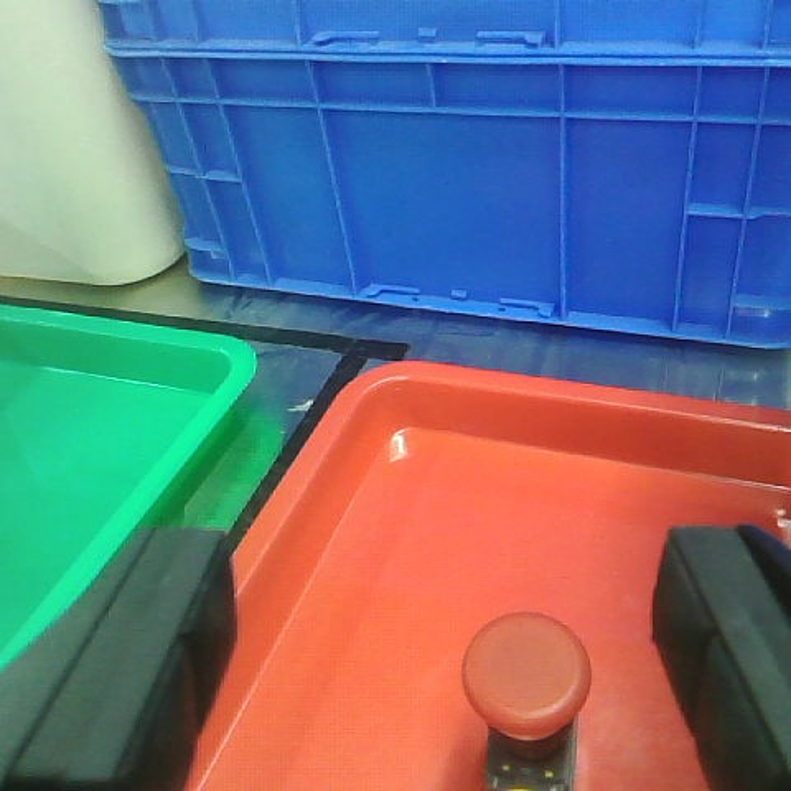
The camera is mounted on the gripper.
<question>Along the viewing direction, how far away is the red button?</question>
<answer>I'd say 241 mm.</answer>
<question>Let's figure out how wide the red button is.</question>
<answer>About 36 mm.</answer>
